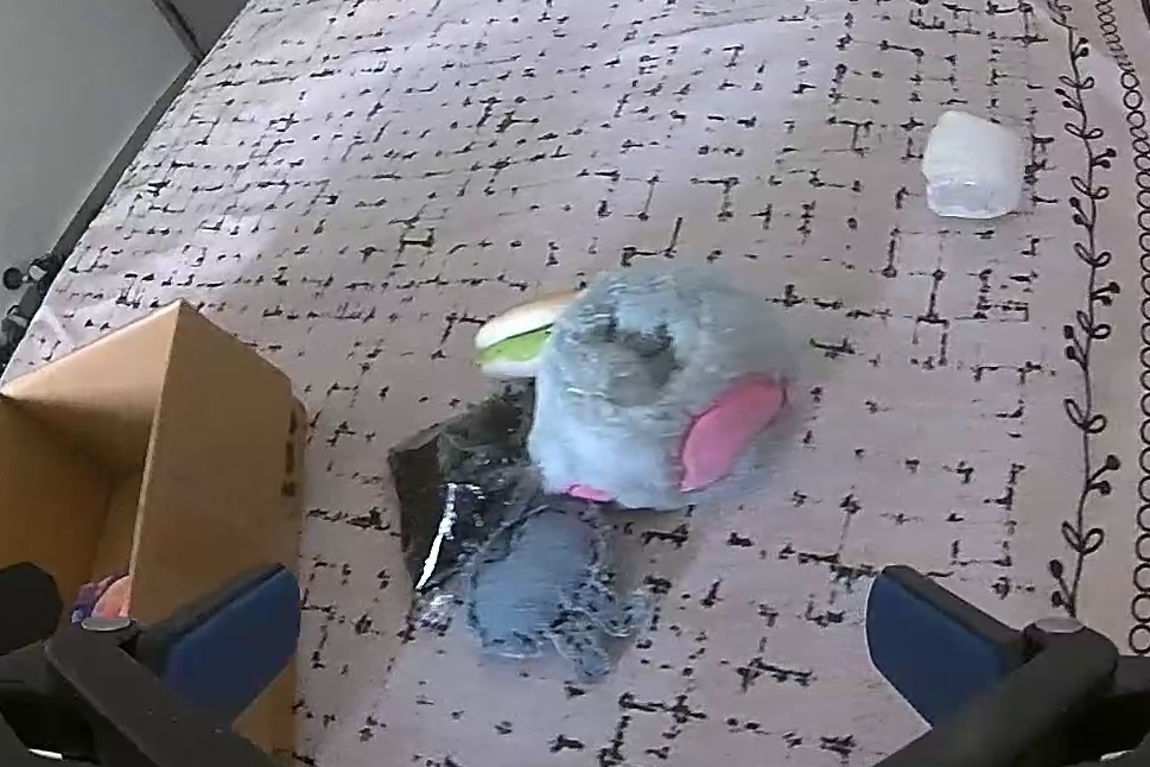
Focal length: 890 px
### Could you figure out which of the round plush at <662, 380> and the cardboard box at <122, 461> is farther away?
cardboard box

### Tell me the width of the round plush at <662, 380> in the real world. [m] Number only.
0.09

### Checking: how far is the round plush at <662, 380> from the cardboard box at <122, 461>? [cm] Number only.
32

